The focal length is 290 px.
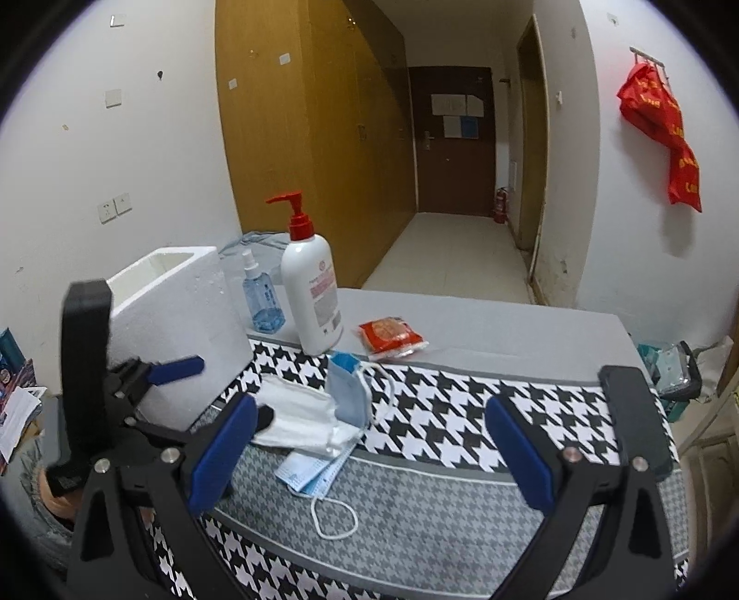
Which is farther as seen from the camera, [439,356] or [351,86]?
[351,86]

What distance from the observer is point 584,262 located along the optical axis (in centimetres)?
92.7

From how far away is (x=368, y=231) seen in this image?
2.02 m

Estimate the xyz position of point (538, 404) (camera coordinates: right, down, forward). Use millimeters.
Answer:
(178, 95, 250)

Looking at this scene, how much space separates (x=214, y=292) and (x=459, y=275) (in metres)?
2.00

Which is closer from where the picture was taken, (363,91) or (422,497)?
(422,497)

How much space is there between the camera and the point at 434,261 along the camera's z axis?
2.29 m

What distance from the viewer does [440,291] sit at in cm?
190.1

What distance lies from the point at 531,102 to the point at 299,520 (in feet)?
9.08

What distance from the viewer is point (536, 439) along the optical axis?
72 mm

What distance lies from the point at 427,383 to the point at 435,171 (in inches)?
140.12

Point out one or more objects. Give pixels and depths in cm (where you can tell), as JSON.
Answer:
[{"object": "dark phone", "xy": [640, 416]}, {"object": "cloth", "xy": [462, 416], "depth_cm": 25.7}, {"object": "white mask", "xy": [300, 418], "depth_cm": 23.7}, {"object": "bent blue mask", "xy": [349, 393], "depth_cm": 22.2}]

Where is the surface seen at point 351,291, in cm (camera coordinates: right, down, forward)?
(-3.2, -3.9, 48.2)

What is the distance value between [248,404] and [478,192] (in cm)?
374.2

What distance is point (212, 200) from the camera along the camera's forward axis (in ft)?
4.22

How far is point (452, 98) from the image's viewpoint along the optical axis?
8.474 ft

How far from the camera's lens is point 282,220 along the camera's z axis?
143.6 cm

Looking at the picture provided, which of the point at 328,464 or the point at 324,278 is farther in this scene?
the point at 324,278
